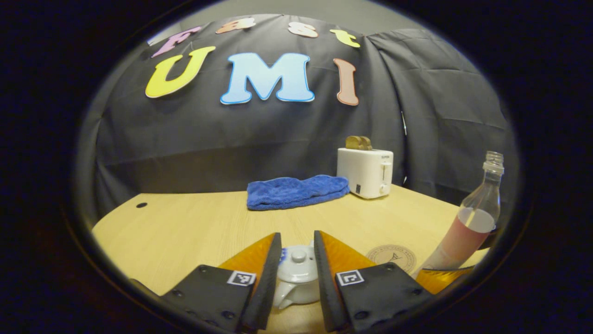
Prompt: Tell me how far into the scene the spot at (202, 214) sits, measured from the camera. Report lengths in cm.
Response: I'd say 37.5 centimeters.

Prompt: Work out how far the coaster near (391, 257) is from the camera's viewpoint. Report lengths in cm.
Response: 18.3 centimeters.

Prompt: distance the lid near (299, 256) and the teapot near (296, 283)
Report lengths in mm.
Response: About 28 millimeters.

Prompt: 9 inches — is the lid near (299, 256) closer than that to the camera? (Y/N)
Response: Y

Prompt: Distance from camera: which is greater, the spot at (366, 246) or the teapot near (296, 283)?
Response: Probably the spot at (366, 246).

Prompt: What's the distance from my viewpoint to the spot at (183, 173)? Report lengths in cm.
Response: Its depth is about 50.4 centimeters.

